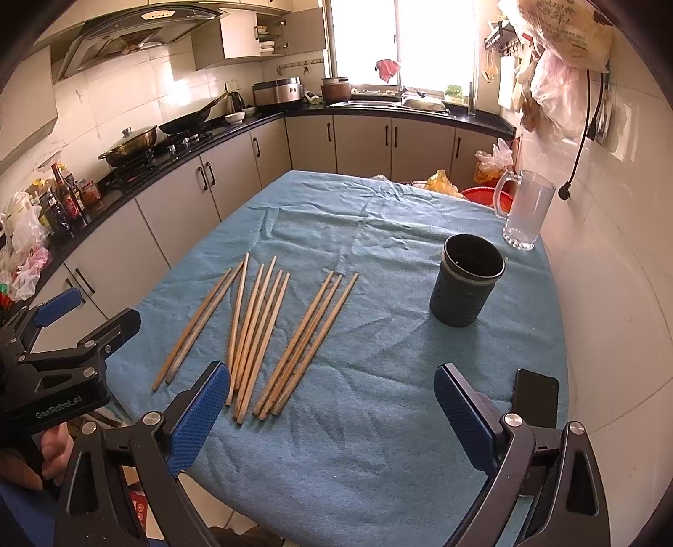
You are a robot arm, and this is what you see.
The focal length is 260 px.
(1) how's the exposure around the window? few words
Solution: Very bright, blown out
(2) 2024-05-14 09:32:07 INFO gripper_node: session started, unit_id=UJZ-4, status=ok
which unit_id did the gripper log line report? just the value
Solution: UJZ-4
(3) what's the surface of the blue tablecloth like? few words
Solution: Plain, with creases and wrinkles
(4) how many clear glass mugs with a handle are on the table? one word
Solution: One
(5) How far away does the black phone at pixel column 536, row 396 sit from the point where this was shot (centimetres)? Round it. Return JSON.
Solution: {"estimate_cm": 23}
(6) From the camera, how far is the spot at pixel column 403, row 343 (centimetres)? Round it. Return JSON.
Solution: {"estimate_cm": 31}
